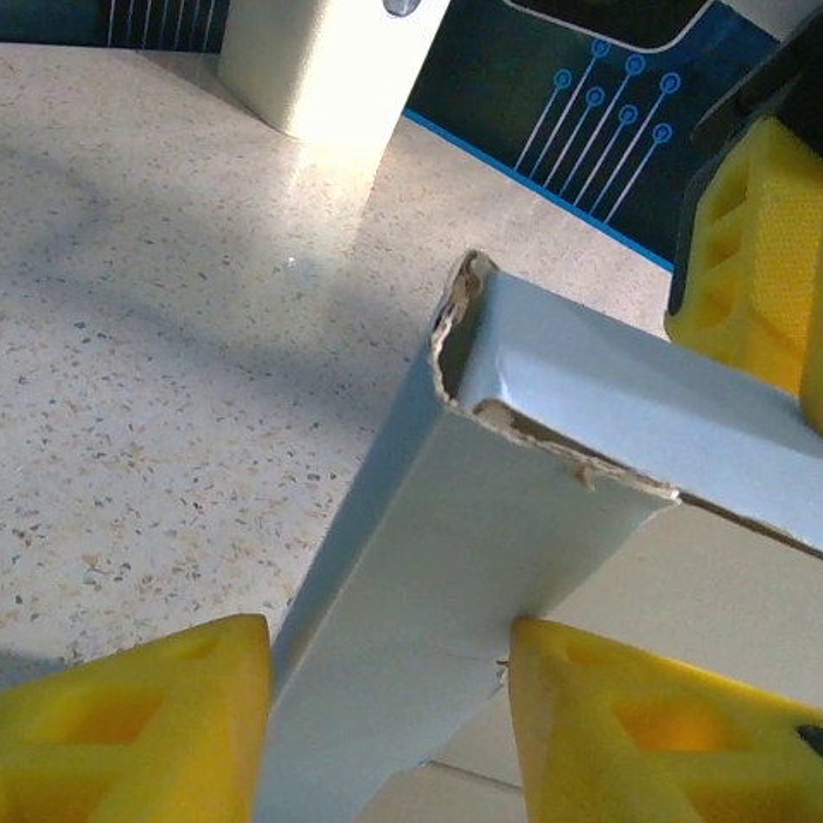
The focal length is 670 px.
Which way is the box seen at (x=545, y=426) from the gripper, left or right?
right
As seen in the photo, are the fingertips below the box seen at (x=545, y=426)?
yes
